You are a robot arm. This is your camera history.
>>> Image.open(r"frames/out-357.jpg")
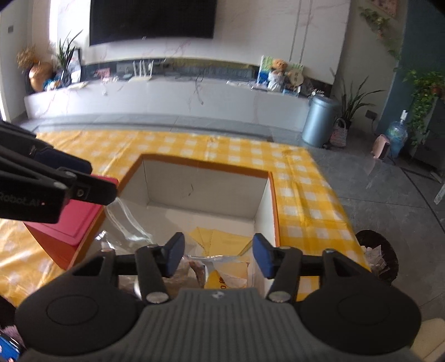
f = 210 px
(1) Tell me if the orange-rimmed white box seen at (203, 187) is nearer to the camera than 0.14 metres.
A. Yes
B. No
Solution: B
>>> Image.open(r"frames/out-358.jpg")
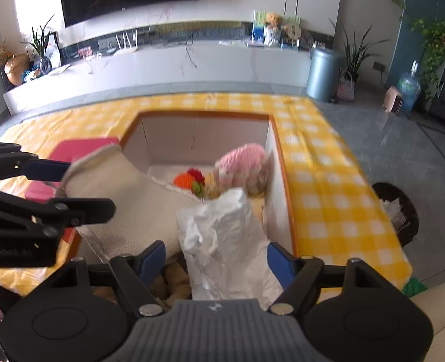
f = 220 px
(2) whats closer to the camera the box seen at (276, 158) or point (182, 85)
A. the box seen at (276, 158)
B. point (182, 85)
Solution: A
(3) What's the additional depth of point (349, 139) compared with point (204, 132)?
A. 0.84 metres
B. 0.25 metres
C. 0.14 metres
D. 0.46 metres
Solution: A
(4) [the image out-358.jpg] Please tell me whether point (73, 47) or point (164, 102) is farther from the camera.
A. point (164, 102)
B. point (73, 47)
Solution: B
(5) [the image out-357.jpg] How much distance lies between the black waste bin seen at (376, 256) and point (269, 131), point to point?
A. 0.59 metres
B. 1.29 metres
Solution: B
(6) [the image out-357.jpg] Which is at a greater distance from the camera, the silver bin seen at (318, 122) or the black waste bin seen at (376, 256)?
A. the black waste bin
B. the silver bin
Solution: B
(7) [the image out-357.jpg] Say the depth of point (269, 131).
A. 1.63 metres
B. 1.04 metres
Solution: A
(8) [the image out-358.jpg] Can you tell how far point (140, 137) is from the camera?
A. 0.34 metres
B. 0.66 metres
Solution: A
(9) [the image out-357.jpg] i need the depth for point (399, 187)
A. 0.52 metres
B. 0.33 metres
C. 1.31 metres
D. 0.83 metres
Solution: C
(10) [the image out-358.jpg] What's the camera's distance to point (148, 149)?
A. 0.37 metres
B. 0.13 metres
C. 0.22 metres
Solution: A
